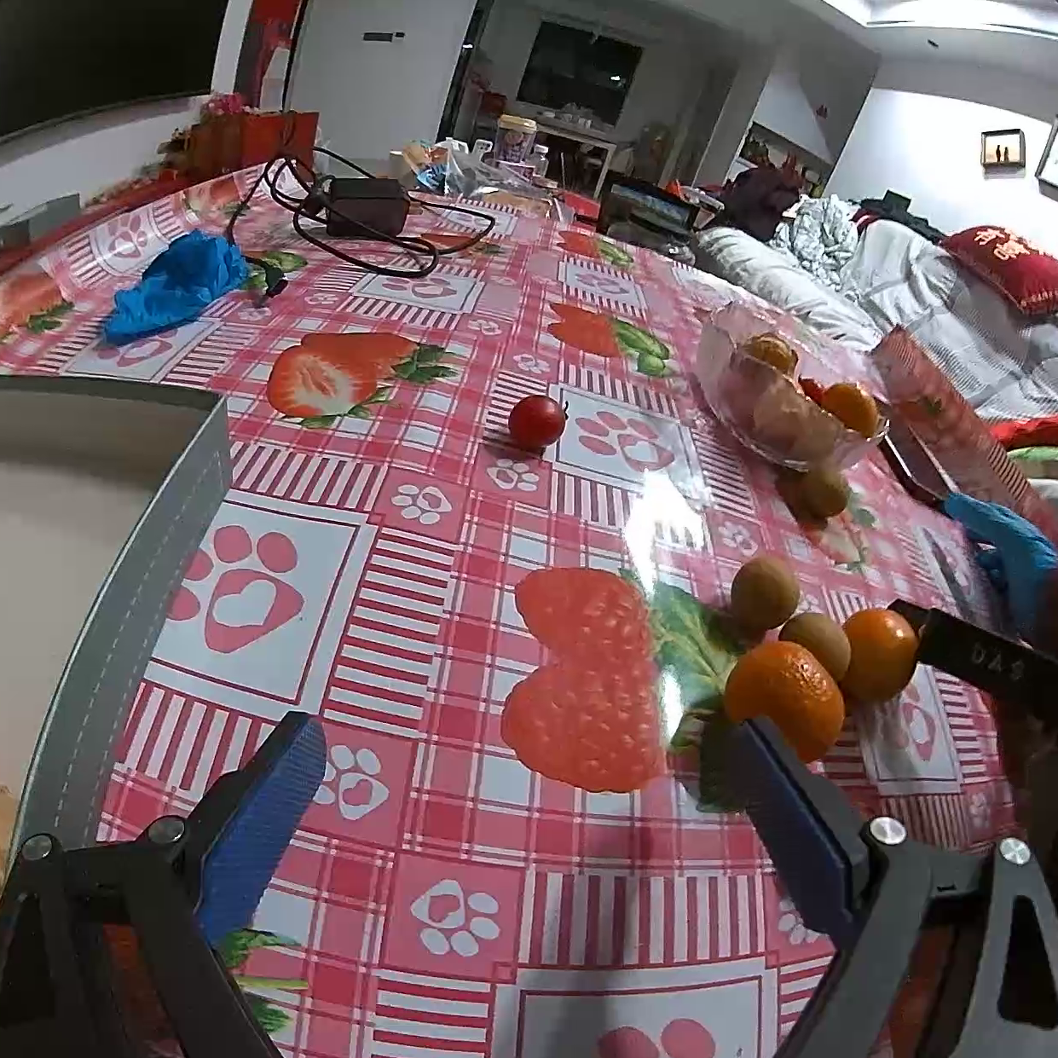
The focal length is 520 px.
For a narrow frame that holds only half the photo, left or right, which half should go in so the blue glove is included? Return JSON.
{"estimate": "left"}

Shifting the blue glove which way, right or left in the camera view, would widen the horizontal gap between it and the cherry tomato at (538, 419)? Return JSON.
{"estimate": "left"}

